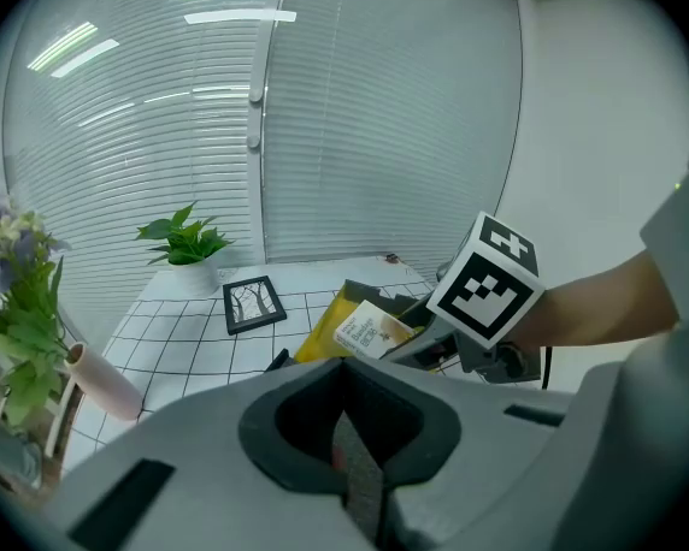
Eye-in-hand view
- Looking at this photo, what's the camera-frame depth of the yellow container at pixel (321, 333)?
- 313mm
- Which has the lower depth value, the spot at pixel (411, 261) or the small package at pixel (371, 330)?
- the small package at pixel (371, 330)
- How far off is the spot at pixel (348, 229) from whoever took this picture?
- 570mm
